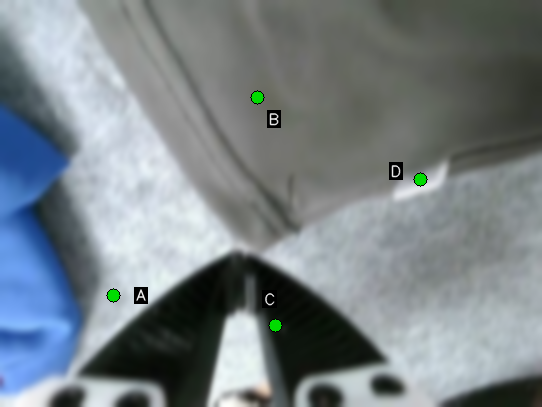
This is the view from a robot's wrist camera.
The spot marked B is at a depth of 13.5 centimetres.
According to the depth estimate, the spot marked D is 14.5 centimetres from the camera.
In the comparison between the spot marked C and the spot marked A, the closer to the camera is the spot marked C.
